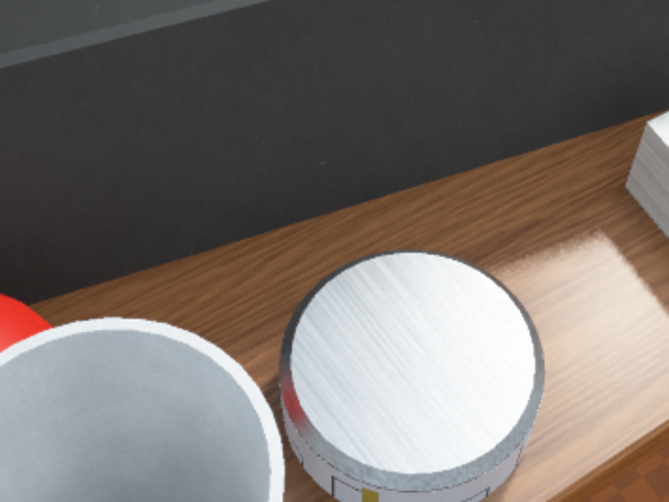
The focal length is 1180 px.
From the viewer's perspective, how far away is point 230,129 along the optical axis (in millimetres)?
383

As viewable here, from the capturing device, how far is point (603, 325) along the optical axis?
0.419 meters

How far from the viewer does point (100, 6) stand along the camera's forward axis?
19.54 inches

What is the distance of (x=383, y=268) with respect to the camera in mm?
392

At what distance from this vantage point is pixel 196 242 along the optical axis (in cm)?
43.1

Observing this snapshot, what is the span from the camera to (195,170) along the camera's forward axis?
395 mm

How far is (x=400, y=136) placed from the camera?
1.379 feet
